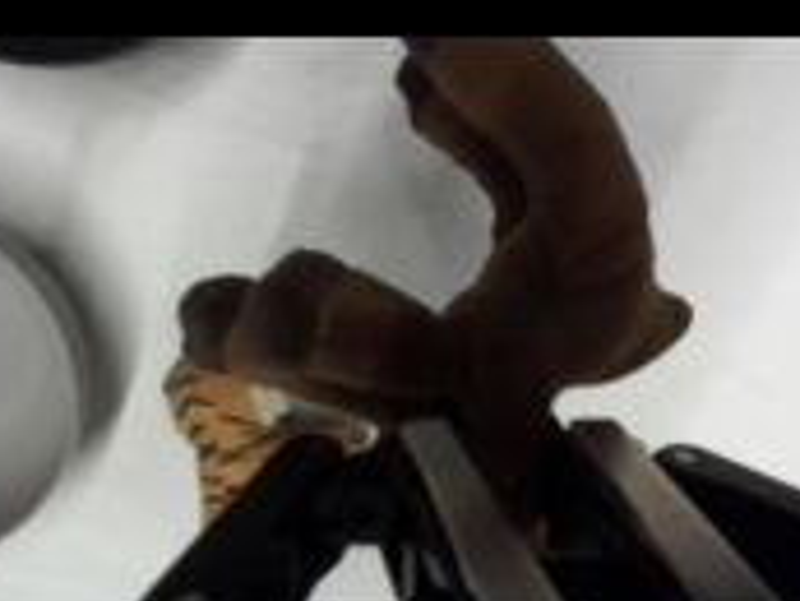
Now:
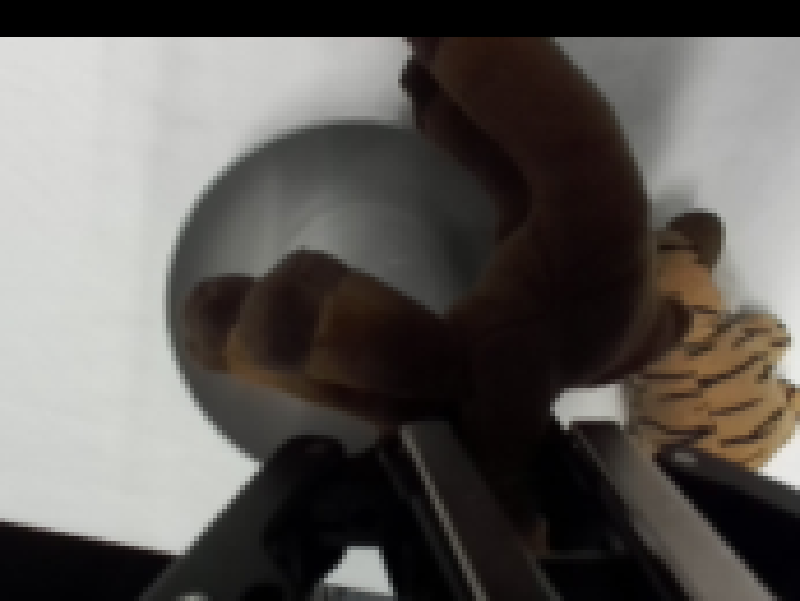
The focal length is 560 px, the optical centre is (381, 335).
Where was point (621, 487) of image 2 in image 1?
on the gripper
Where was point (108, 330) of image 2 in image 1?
out of view
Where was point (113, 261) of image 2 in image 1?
out of view
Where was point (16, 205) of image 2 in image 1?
out of view
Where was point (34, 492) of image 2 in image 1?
out of view
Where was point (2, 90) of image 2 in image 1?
out of view
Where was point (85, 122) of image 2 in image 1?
out of view
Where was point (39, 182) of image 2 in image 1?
out of view
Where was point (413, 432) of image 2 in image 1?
on the gripper
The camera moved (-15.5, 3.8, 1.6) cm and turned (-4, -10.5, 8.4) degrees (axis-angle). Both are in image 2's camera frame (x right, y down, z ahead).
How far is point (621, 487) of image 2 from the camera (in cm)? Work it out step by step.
In image 1: it moves with the camera, so can't triangulate
Depth ≈ 9.4 cm
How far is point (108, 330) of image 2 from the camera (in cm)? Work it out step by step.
In image 1: out of view, so can't triangulate
Depth ≈ 32.4 cm
